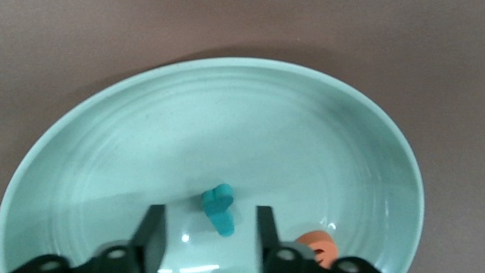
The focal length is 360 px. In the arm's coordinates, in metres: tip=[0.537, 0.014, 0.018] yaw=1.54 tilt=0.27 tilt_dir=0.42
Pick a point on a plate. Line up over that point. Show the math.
Plate: at (104, 151)
Spot straight below the gripper: (210, 210)
Offset right in the picture ≈ -0.047 m
Offset up in the picture ≈ 0.035 m
Picture right, in the arm's axes = (cos(yaw), sin(yaw)) = (cos(1.54), sin(1.54)) = (0.031, 1.000)
Picture up, in the arm's axes = (-sin(yaw), cos(yaw)) = (-1.000, 0.031)
Move = offset right × picture right + offset up × picture up = -0.047 × (0.031, 1.000) + 0.035 × (-1.000, 0.031) = (-0.036, -0.046) m
Target = tip + move = (0.537, 0.014) + (-0.036, -0.046) = (0.501, -0.032) m
Distance to move = √((-0.036)² + (-0.046)²) = 0.058 m
Lined up before moving (within 0.02 m)? 0.058 ≥ 0.02, so no
